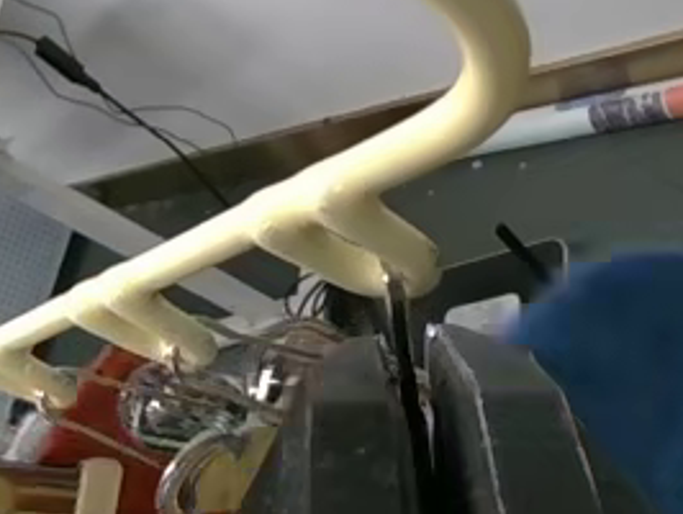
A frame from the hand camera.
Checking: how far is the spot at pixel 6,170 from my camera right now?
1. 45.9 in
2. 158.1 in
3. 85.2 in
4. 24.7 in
1
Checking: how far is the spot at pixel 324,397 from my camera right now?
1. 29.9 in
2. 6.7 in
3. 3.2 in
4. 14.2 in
3
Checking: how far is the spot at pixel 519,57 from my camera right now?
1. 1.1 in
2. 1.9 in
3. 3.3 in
3
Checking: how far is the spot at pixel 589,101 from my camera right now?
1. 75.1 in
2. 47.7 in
2
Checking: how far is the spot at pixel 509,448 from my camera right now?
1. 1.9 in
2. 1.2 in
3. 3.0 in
3
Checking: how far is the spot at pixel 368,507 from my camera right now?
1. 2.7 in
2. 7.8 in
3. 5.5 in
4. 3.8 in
1
